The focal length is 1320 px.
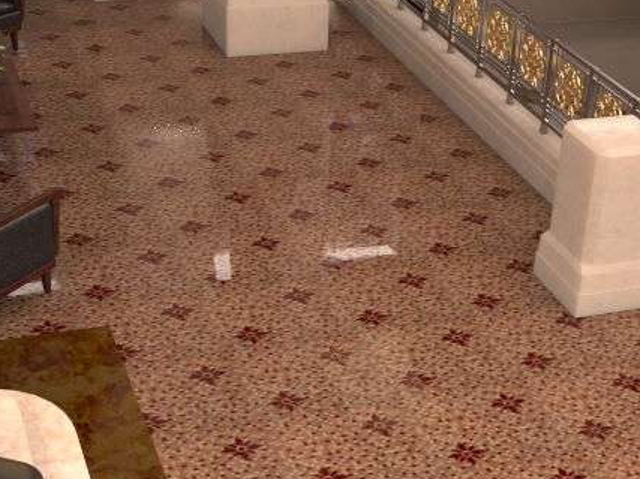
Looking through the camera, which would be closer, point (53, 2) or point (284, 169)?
point (284, 169)

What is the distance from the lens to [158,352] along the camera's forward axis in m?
5.66

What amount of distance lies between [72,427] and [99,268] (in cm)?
130

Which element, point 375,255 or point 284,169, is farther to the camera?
point 284,169

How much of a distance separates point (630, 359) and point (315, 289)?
149 centimetres

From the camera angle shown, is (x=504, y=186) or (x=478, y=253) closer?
(x=478, y=253)

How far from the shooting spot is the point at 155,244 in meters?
6.54

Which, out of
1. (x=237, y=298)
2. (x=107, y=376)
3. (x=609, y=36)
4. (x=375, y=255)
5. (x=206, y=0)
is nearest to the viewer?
(x=107, y=376)

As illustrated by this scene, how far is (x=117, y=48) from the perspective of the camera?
9.01 m

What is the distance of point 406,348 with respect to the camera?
5.75 meters

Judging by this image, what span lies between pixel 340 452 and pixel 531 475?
0.74 m

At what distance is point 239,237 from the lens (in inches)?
261

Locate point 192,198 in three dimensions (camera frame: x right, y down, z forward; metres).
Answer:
(-0.66, -0.21, 7.02)

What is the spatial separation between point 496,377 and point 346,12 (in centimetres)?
491

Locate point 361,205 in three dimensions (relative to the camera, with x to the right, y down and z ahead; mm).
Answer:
(224, -174, 7010)

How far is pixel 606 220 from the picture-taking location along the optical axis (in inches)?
231

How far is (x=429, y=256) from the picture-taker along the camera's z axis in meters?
6.52

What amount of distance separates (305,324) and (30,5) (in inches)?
188

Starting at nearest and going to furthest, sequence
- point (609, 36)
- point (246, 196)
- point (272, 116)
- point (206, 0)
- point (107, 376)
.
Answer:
point (107, 376)
point (246, 196)
point (272, 116)
point (206, 0)
point (609, 36)

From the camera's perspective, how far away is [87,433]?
5.13 meters

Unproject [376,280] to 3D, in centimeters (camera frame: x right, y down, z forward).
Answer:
(27, 20, 629)

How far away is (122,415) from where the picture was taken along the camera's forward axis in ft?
17.2

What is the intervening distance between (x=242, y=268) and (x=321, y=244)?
0.47 m
